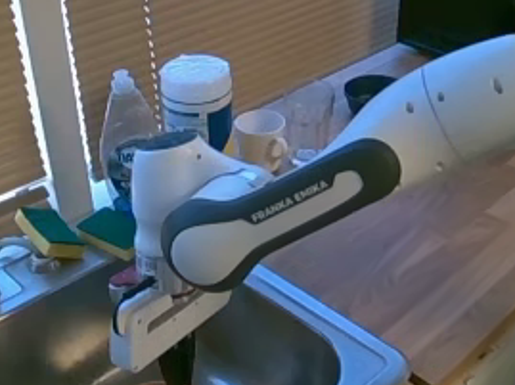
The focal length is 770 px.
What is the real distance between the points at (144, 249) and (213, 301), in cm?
14.8
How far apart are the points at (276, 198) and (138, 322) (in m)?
0.242
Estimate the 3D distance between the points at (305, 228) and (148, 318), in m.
0.243
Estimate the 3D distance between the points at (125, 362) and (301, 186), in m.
0.311
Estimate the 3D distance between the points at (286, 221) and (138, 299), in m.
0.233
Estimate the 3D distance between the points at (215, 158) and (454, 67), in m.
0.283
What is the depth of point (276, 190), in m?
0.747
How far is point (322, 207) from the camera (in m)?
0.743
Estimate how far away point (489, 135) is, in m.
0.734
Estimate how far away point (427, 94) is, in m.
0.737
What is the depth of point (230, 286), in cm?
78.0
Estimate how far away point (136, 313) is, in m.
0.865
